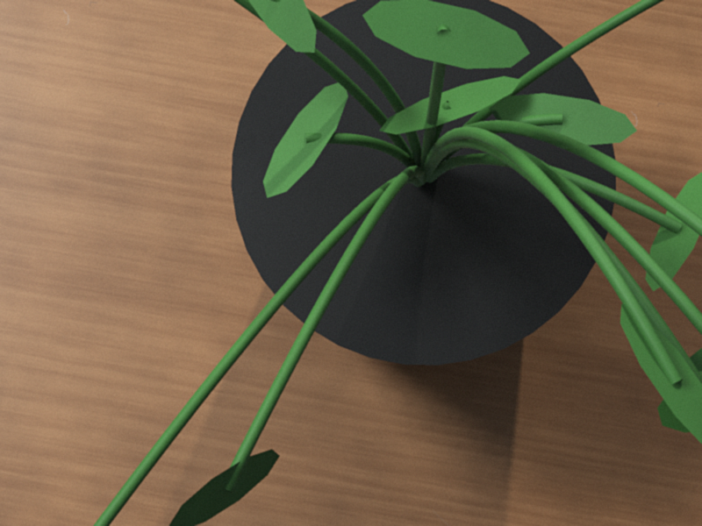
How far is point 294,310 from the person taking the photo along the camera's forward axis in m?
0.930

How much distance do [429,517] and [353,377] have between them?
2.75 inches

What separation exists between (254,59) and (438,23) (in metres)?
0.420

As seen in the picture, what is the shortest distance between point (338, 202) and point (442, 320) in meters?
0.061

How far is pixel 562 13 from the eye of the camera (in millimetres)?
1089

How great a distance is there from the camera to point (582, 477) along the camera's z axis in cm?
105.4

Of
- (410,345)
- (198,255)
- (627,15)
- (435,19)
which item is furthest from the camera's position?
(198,255)

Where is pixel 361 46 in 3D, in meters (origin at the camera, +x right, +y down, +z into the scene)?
(0.004, -0.085, 0.947)

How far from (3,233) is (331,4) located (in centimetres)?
17.9

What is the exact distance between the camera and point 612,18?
0.840 meters

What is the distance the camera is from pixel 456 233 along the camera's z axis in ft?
3.067

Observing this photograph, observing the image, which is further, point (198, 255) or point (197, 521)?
point (198, 255)

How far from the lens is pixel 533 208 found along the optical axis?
93.6 centimetres

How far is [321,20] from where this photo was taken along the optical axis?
80.0 cm

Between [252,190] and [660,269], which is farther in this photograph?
[252,190]

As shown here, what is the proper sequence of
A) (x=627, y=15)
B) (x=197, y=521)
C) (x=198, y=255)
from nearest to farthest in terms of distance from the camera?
(x=197, y=521), (x=627, y=15), (x=198, y=255)

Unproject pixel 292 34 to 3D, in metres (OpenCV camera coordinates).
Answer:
(-0.019, -0.075, 0.793)

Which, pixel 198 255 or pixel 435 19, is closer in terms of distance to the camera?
pixel 435 19

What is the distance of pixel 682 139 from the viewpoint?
1.079 metres

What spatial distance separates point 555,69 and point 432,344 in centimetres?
11.9

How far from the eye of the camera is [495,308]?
930mm

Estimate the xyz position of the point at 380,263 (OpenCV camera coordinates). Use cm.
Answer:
(1.1, 0.0, 93.3)

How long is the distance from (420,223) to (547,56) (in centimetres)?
8.3
